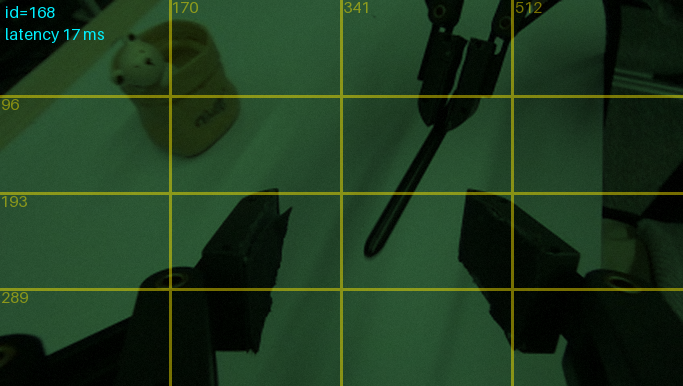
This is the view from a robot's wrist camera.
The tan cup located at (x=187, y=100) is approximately 7.3 cm in width.
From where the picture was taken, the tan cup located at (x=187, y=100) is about 26.2 cm away.
